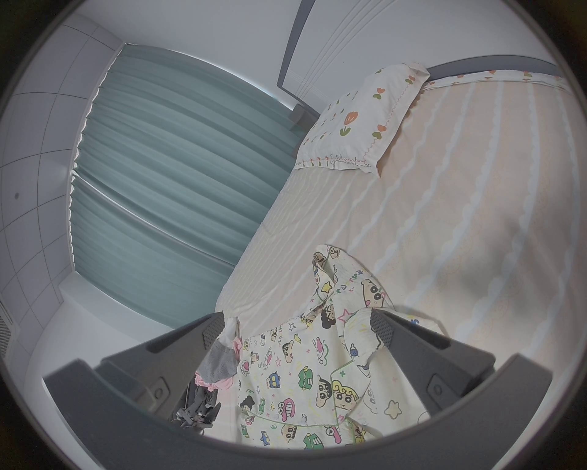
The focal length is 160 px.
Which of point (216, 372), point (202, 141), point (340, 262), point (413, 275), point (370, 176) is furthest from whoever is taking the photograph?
point (202, 141)

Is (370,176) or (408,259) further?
(370,176)

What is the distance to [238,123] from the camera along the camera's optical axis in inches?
45.98

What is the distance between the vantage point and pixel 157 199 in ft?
4.015

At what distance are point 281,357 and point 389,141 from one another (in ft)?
1.851

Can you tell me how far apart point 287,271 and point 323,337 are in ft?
0.912

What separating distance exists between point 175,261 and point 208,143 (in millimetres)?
1285

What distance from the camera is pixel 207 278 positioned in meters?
1.678

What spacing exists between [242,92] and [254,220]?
1.205 metres

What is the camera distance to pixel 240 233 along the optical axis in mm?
1557

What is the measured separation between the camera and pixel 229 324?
0.647 metres

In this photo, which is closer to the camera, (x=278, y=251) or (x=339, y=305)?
(x=339, y=305)

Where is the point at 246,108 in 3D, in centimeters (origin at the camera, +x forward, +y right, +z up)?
(113.1, -41.0, 111.6)

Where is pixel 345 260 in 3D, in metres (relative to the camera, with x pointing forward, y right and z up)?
(0.287, 0.097, -0.048)

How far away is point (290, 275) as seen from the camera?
0.464 meters

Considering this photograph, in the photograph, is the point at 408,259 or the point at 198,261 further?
the point at 198,261

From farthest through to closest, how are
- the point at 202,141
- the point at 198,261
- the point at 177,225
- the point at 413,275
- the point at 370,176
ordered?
the point at 198,261
the point at 177,225
the point at 202,141
the point at 370,176
the point at 413,275

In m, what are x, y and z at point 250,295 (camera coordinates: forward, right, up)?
(0.697, -0.198, -0.278)

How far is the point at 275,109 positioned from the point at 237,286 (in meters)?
1.510

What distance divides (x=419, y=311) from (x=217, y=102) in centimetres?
173.4

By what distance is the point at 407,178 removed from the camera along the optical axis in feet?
0.805

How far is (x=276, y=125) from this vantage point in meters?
1.257

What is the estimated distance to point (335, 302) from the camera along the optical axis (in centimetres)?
23.3
